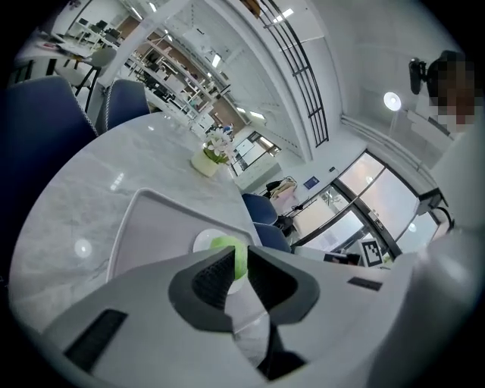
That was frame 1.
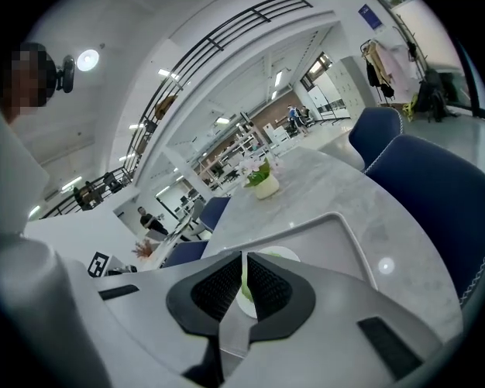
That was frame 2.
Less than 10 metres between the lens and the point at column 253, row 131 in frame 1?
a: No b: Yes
b: Yes
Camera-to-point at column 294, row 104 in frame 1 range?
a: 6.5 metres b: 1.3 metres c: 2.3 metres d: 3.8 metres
c: 2.3 metres
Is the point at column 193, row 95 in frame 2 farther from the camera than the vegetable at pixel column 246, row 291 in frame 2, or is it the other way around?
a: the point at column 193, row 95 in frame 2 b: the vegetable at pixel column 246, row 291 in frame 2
a: the point at column 193, row 95 in frame 2
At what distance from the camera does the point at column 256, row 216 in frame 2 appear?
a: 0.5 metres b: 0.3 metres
a: 0.5 metres
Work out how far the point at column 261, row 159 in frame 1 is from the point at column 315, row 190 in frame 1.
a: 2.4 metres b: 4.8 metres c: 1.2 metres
a: 2.4 metres
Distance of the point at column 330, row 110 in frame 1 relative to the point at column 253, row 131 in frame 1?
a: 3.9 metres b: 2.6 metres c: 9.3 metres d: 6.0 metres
a: 3.9 metres
